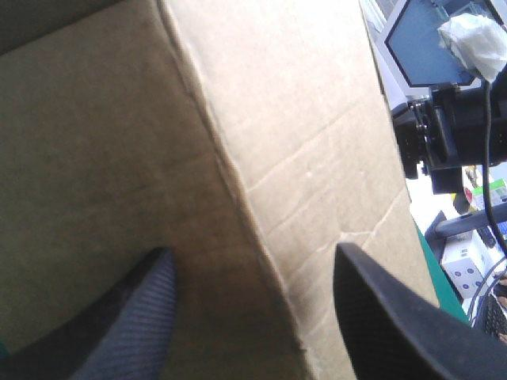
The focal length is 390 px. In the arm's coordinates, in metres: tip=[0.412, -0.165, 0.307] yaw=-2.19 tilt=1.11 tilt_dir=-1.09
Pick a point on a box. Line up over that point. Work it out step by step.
Box: pixel (261, 199)
Spot straight below the gripper: (255, 273)
Gap right in the picture: about -0.009 m
Gap up in the picture: about 0.017 m
Picture right, in the arm's axes = (cos(yaw), sin(yaw)) = (cos(-2.19), sin(-2.19)) = (-0.580, -0.814)
Picture up, in the arm's axes = (-sin(yaw), cos(yaw)) = (0.814, -0.580)
Move = gap right * picture right + gap up * picture up = -0.009 * (-0.580, -0.814) + 0.017 * (0.814, -0.580) = (0.019, -0.003) m
New position = tip + move = (0.412, -0.165) + (0.019, -0.003) = (0.431, -0.168) m
Length of the move = sqrt(0.019^2 + (-0.003)^2) = 0.019 m
Already lined up (within 0.02 m)? 0.019 < 0.02, so yes
